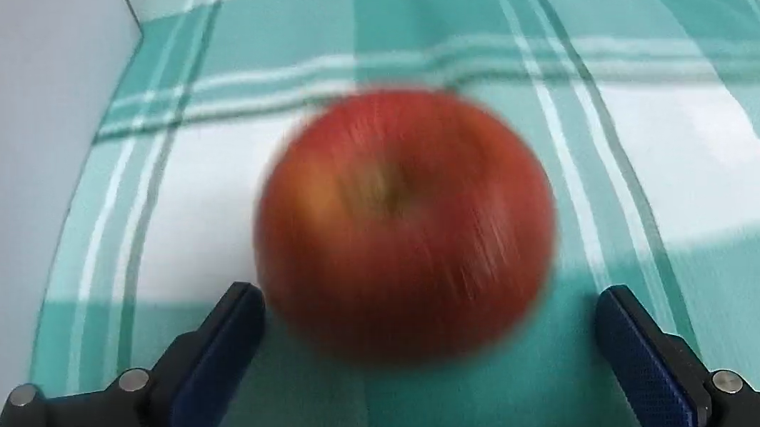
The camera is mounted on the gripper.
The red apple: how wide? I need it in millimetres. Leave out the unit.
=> 60
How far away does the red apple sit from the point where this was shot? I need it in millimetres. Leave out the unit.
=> 76
